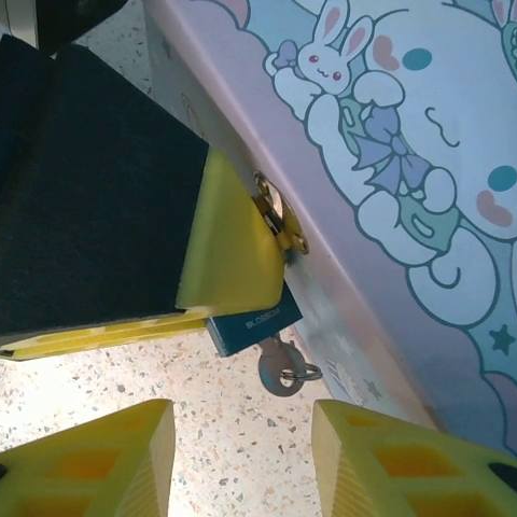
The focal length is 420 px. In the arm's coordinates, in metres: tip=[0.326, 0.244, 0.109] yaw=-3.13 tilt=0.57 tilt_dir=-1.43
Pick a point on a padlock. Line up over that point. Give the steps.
Padlock: at (254, 321)
Where the gripper would land: (259, 362)
Offset right in the image ~ 0.002 m
Offset up in the image ~ 0.021 m
Image right, in the arm's axes = (cos(yaw), sin(yaw)) = (cos(-3.13), sin(-3.13)) = (-1.000, -0.012)
Image up, in the arm's axes = (-sin(yaw), cos(yaw)) = (0.012, -1.000)
Move = offset right * image right + offset up * image up = 0.002 * (-1.000, -0.012) + 0.021 * (0.012, -1.000) = (-0.002, -0.021) m
Goal = tip + move = (0.326, 0.244) + (-0.002, -0.021) = (0.324, 0.223) m
Length of the move = sqrt((-0.002)**2 + (-0.021)**2) = 0.021 m
Lined up before the move (within 0.02 m)? 0.021 >= 0.02, so no
